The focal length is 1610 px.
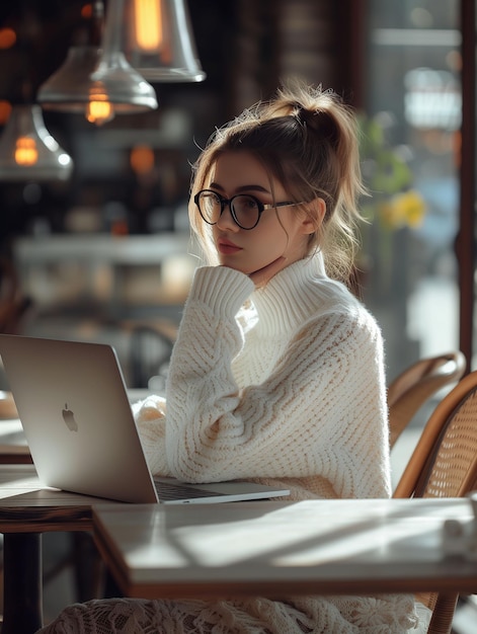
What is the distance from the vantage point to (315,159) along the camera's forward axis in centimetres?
262

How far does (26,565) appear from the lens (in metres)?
2.44

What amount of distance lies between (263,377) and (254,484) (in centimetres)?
32

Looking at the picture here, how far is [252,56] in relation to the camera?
38.5ft

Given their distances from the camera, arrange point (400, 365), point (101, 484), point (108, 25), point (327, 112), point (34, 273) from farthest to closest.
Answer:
point (34, 273) → point (400, 365) → point (108, 25) → point (327, 112) → point (101, 484)

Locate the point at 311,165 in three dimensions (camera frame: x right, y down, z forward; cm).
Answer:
(12, -25, 262)

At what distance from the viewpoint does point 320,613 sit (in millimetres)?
2067

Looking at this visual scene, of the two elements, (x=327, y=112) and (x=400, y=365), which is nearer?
(x=327, y=112)

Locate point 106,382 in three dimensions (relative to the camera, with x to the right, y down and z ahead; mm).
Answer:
(-169, 84, 2071)

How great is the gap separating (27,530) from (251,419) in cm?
36

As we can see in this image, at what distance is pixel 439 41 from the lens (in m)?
7.02

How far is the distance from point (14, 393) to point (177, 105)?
10825mm

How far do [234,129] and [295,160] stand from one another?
5.8 inches

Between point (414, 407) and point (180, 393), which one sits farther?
point (414, 407)

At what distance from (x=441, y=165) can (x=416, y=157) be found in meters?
0.49

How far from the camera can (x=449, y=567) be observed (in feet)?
5.33

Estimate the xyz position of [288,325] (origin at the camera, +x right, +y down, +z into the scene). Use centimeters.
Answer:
(8, 1, 256)

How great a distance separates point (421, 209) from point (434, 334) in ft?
1.89

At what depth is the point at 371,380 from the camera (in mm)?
2372

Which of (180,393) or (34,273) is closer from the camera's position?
(180,393)

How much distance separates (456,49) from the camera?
268 inches

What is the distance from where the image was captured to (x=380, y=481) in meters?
2.39

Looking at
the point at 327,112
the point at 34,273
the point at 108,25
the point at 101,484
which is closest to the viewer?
the point at 101,484
